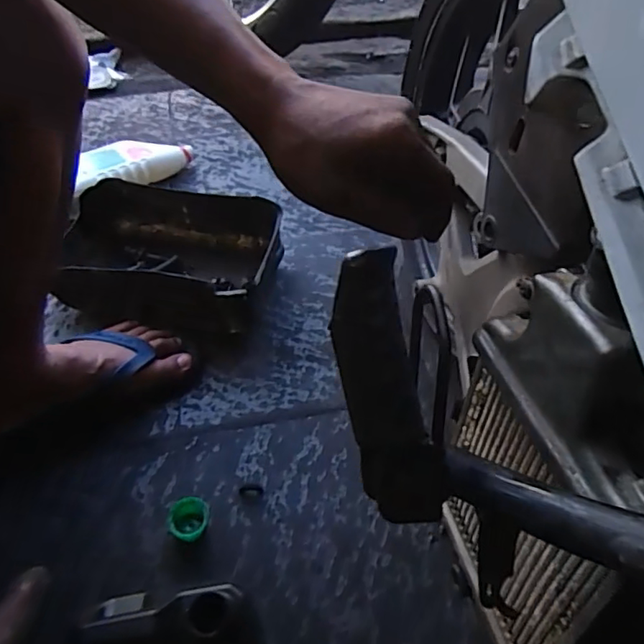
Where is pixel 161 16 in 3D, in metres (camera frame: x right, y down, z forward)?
(-0.098, -0.186, 0.341)

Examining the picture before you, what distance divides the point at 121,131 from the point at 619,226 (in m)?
1.011

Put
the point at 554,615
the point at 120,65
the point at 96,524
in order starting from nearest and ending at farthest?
1. the point at 554,615
2. the point at 96,524
3. the point at 120,65

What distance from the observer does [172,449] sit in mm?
638

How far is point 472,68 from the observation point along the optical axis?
610 millimetres

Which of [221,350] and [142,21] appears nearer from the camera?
[142,21]

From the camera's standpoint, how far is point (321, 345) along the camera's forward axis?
2.379ft

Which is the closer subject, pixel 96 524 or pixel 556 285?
pixel 556 285

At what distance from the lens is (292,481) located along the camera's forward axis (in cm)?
61.6

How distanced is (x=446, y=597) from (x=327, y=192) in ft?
1.335

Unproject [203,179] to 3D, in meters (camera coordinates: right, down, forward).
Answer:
(-0.194, -0.235, 0.931)

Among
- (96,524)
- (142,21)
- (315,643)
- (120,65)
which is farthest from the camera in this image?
(120,65)

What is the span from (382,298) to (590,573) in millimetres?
164

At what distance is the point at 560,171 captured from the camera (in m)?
0.333

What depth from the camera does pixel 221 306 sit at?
676 mm

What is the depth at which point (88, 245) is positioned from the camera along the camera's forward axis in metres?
0.806

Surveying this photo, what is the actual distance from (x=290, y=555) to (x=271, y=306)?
1.033 ft

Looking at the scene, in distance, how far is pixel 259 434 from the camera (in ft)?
2.133

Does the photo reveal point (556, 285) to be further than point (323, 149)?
No

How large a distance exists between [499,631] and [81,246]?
69.9cm

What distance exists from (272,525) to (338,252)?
0.395 m

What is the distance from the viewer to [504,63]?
0.363 meters

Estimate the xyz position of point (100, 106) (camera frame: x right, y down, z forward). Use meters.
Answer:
(-0.419, -0.407, 1.065)
